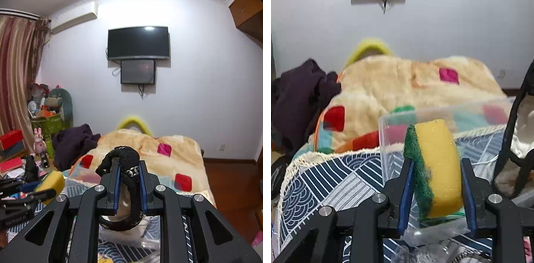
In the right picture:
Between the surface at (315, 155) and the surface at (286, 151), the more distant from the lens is the surface at (286, 151).
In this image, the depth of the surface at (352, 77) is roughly twenty-seven inches.
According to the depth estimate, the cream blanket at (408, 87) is twenty-five inches from the camera.
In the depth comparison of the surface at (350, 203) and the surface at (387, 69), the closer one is the surface at (350, 203).
